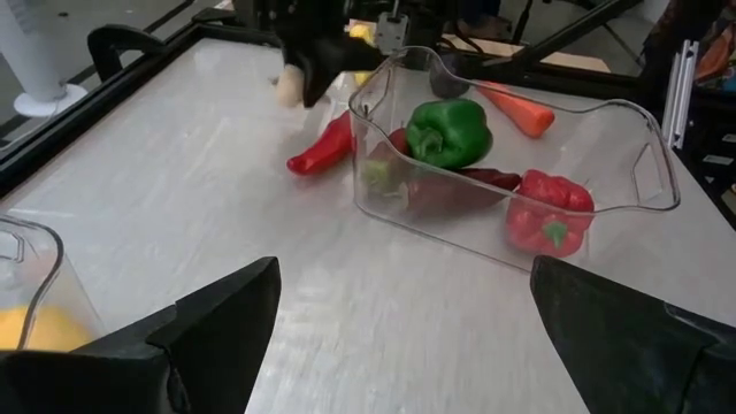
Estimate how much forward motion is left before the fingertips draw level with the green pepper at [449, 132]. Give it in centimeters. About 24.5 centimeters
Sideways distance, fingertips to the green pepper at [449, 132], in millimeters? 59 millimeters to the right
